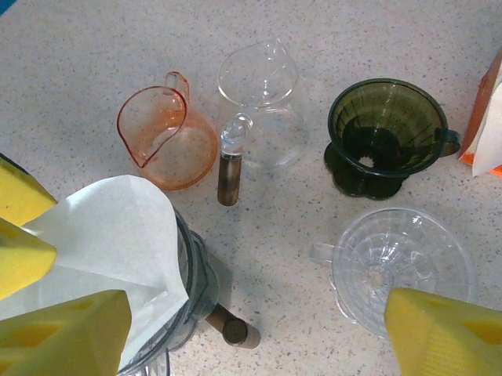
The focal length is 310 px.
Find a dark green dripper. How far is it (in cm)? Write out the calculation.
Position in the image: (384, 129)
Edge pixels: (329, 170), (432, 98)
Apparent size = √((432 - 329)² + (170 - 98)²) = 126 px
Actual size ≈ 12.2 cm
Depth = focal length · actual size / apparent size = 310 · 12.2 / 126 = 30.0 cm
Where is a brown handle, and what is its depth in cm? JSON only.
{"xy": [229, 180], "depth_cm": 29.6}
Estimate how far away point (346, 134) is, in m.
0.32
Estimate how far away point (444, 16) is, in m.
0.42
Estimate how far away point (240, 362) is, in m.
0.30
